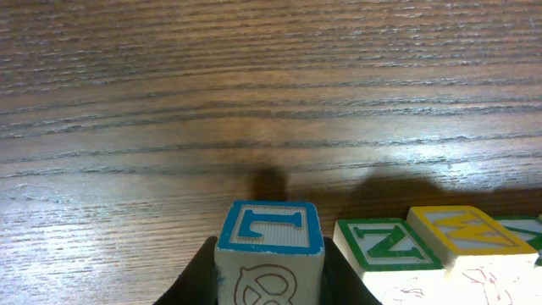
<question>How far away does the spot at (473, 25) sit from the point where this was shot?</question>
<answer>Approx. 9.0cm.</answer>
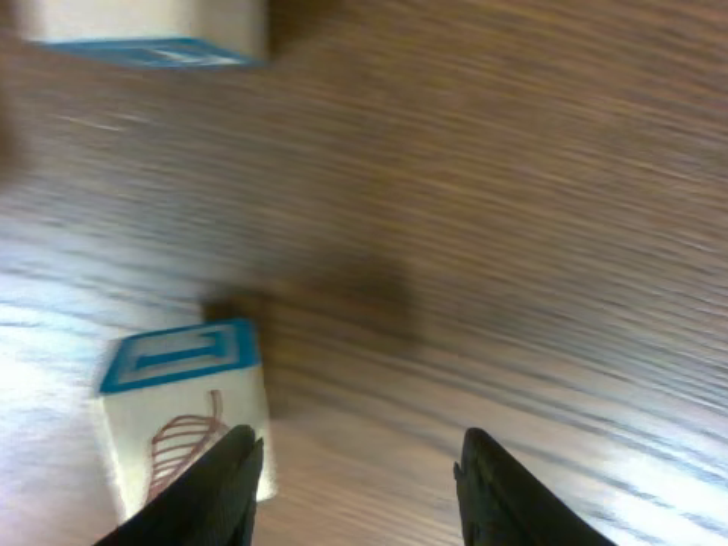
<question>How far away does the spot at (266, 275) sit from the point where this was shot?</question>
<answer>Approx. 11.8cm.</answer>
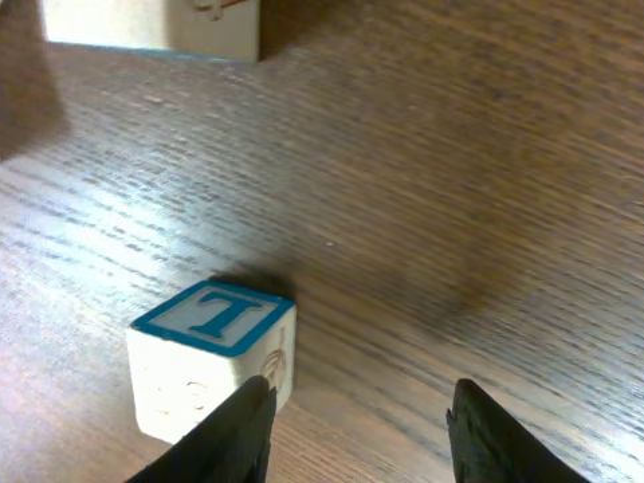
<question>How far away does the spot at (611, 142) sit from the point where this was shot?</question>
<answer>Approx. 8.0cm.</answer>
